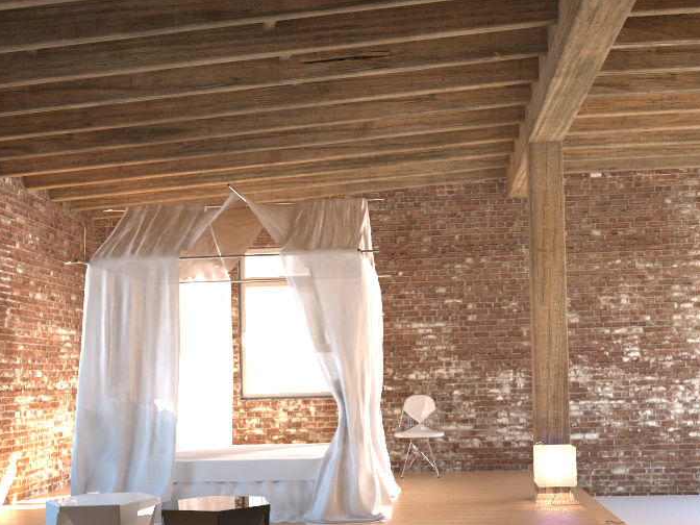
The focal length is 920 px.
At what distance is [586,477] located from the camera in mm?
10238

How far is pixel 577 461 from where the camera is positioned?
10271 mm

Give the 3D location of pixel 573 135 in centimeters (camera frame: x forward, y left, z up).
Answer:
(950, -227, 128)

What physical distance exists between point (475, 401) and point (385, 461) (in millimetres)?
2366

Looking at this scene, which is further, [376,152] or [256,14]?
[376,152]

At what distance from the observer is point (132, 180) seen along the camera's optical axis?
9902 millimetres

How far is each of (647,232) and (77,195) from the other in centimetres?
633

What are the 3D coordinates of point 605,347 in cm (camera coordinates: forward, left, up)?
(1040, -292, -97)

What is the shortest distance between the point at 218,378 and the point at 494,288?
3.45 metres

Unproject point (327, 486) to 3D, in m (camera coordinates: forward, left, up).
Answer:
(6.91, 0.16, -1.72)

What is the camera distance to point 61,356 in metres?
10.0

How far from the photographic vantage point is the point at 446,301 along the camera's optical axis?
10643 mm

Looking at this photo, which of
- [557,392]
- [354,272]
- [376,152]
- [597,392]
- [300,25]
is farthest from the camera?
[597,392]

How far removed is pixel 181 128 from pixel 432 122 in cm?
223

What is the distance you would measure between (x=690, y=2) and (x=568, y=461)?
3576mm

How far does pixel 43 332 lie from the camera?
958 cm

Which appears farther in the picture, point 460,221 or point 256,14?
point 460,221

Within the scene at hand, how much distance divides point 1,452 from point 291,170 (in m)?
4.00

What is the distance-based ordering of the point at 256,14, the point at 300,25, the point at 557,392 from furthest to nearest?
the point at 557,392 > the point at 300,25 > the point at 256,14

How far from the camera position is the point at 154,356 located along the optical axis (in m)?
7.30

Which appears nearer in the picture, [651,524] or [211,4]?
[211,4]

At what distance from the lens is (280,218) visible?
309 inches

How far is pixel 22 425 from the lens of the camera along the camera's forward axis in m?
8.95
